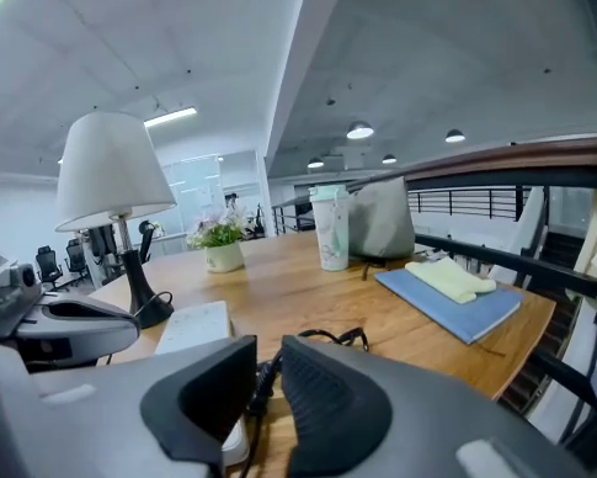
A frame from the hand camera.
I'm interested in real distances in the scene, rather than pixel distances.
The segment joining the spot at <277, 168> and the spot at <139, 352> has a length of 5.795 m.
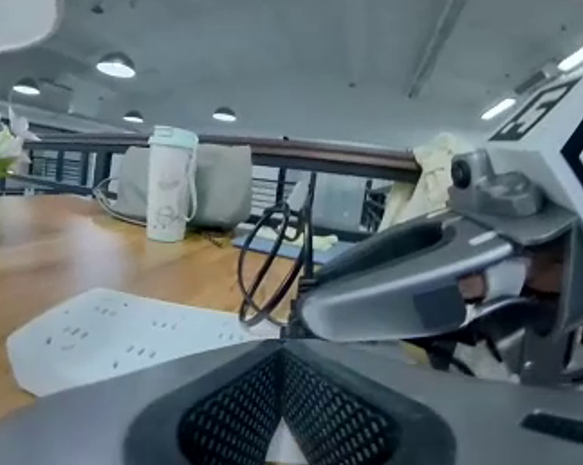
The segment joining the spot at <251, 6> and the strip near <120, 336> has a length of 3.961 m.
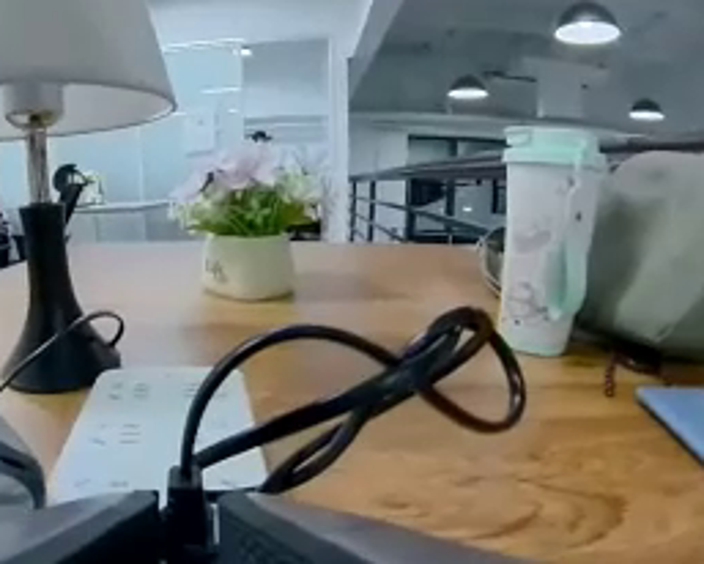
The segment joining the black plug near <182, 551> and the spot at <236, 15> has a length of 4.349 m.
